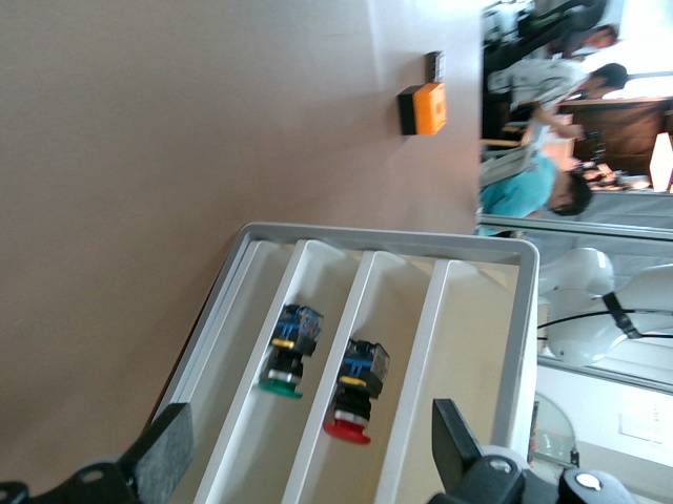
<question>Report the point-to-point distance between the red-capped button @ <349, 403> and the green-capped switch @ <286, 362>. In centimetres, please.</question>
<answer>6.4 cm</answer>
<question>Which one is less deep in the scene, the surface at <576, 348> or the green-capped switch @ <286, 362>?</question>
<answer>the green-capped switch @ <286, 362></answer>
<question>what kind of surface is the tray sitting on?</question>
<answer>a plain brownish tabletop</answer>
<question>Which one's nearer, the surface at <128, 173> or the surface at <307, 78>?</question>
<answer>the surface at <128, 173></answer>
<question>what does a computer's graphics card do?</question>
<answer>it handles drawing the images that show up on the screen.</answer>
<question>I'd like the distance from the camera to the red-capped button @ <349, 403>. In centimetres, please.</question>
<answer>32.1 cm</answer>
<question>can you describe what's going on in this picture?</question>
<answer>a grey divided tray holding two push-button parts sits on a brownish table near a small orange and black block, with a white robot arm and some people in the background.</answer>
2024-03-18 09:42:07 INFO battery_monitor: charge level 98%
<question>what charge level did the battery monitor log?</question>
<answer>it logged a charge level of 98%.</answer>
